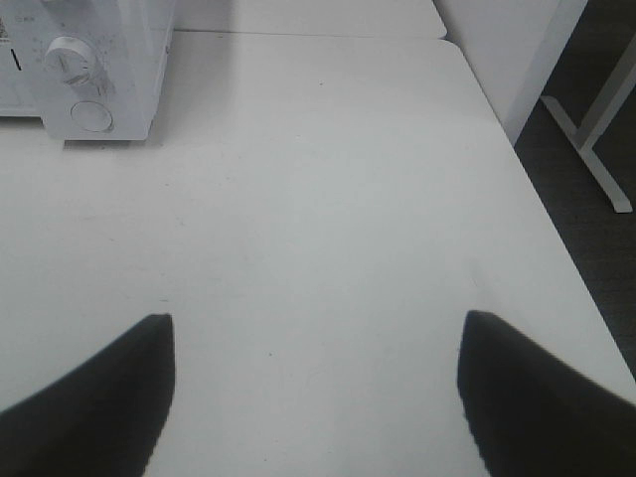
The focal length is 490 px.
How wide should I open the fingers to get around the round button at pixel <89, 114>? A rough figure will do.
Around 36 millimeters.
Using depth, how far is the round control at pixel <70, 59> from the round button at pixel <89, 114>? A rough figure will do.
Around 71 millimeters.
